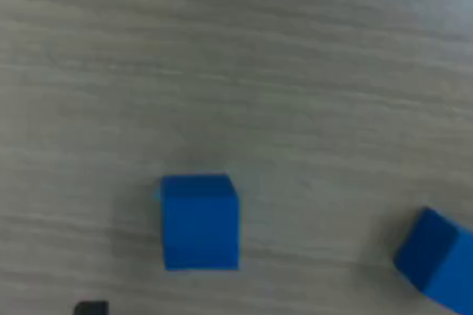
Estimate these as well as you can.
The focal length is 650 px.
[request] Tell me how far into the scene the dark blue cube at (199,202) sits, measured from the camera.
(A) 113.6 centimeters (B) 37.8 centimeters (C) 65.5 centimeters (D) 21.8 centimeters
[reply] D
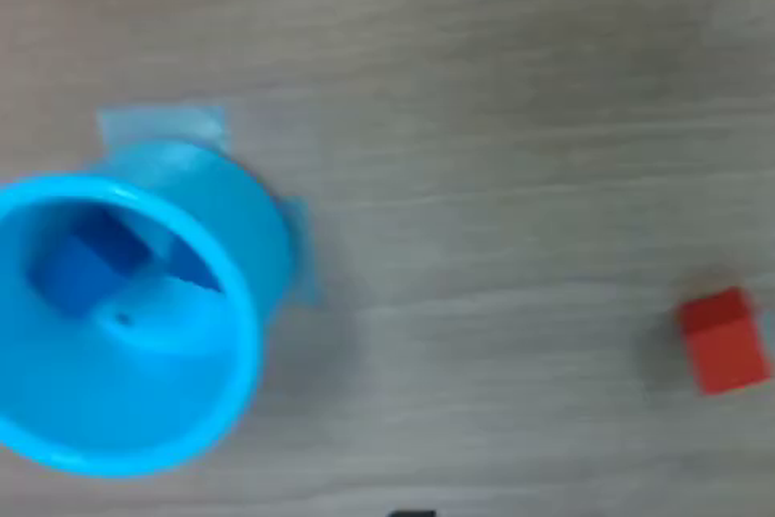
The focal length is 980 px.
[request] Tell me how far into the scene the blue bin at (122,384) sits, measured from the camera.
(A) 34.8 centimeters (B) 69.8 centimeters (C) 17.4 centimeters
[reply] A
